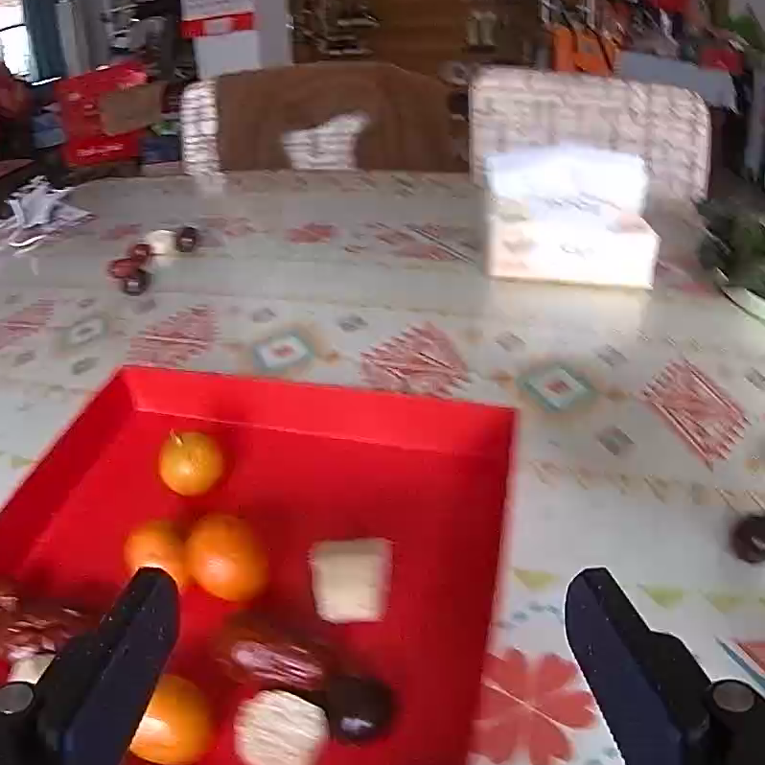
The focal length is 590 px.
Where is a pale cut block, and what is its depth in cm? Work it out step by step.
Pixel: (352, 571)
Endpoints: (349, 541), (355, 621)
Size in pixels = sqrt((355 - 349)^2 + (621 - 541)^2) = 80 px
Actual size ≈ 3.2 cm
Distance from the camera = focal length * actual size / size in pixels = 590 * 3.2 / 80 = 23.6 cm
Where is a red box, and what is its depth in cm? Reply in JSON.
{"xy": [80, 95], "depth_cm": 225.8}
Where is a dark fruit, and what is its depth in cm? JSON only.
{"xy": [362, 706], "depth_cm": 18.8}
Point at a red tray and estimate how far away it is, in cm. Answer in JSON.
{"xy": [319, 463], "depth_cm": 31.3}
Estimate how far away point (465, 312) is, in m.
0.437
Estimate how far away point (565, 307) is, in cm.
44.0
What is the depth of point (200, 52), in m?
2.280
